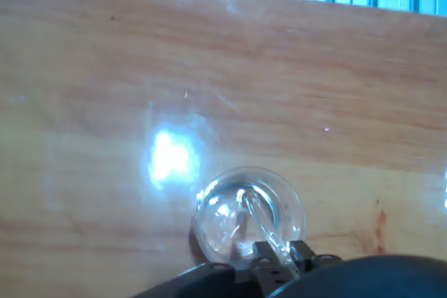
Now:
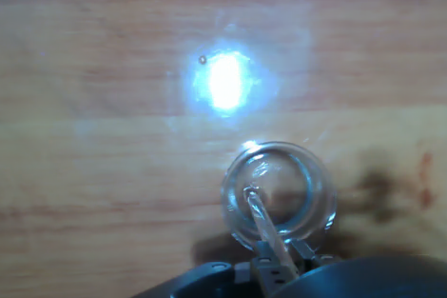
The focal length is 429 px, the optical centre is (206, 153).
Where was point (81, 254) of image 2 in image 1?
[26, 274]
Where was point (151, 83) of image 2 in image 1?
[133, 110]
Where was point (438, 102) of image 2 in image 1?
[393, 166]
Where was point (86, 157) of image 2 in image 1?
[53, 172]
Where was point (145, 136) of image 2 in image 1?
[118, 159]
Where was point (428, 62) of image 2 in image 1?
[386, 129]
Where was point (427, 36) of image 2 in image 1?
[386, 107]
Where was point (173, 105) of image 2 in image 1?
[151, 133]
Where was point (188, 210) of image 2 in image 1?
[150, 240]
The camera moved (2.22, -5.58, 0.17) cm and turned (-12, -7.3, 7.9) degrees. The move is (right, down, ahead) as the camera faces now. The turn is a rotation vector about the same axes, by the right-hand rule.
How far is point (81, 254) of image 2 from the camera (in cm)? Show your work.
Same point in image 1: (26, 274)
Lens distortion: small
Without the rotation = (26, 274) rotated by (12, 7.3, -7.9) degrees = (104, 196)
Disparity in y = 196 - 254 = -58 px
Pixels from centre = 196 - 153 = 43 px
Depth = (focal length * move down - pixels from centre * move ahead) / disparity = (429 * (-5.58) - 43 * 0.17) / (-58) = (-2393.82 - 7.31) / (-58) = -2401.13 / (-58) = 41.4 cm
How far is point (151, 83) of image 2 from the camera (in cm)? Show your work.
Same point in image 1: (133, 110)
Lens distortion: small
Without the rotation = (133, 110) rotated by (12, 7.3, -7.9) degrees = (175, 25)
Disparity in y = 25 - 83 = -58 px
Pixels from centre = 25 - 153 = -128 px
Depth = (focal length * move down - pixels from centre * move ahead) / disparity = (429 * (-5.58) - (-128) * 0.17) / (-58) = (-2393.82 - (-21.76)) / (-58) = -2372.06 / (-58) = 40.9 cm
